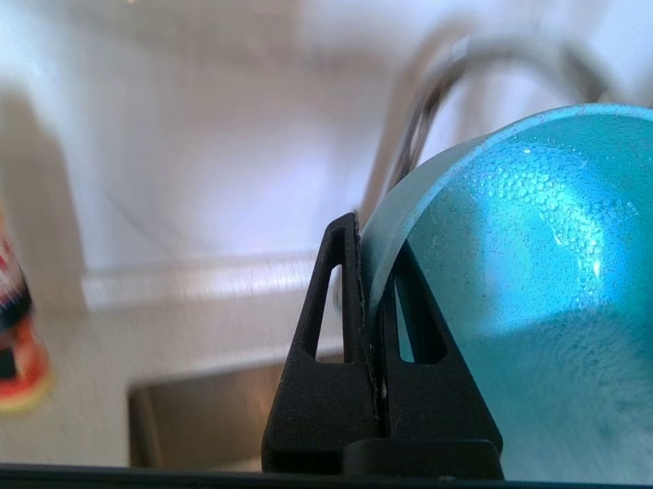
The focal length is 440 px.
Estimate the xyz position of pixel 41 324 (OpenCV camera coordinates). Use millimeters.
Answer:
(-281, 79, 427)

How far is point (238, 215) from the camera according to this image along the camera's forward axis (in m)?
0.475

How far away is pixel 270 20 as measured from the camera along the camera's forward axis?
1.223ft

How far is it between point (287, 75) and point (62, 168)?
0.214 meters

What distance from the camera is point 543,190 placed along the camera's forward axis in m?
0.164

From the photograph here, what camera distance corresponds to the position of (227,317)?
1.581 ft

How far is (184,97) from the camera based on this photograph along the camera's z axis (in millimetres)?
384

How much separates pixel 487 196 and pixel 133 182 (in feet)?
1.136

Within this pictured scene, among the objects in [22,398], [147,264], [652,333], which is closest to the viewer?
[652,333]

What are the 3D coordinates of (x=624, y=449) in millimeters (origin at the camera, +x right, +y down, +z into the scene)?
(102, 71, 152)

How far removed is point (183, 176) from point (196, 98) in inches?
3.01

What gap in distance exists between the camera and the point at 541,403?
0.168 metres

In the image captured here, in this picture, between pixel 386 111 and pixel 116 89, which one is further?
pixel 386 111

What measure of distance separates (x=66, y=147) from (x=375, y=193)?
1.057 feet

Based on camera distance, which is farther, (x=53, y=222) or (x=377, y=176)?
(x=377, y=176)

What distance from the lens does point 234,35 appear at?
370 mm

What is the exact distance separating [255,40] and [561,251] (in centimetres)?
31.0

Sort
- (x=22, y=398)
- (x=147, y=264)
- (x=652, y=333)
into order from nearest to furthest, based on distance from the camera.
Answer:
(x=652, y=333) → (x=22, y=398) → (x=147, y=264)

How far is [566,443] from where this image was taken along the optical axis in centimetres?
15.9

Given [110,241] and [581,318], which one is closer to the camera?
[581,318]

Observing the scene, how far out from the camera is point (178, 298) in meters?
0.492

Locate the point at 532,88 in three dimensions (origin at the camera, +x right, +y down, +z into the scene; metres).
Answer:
(0.238, -0.180, 0.517)

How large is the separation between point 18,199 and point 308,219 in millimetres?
283
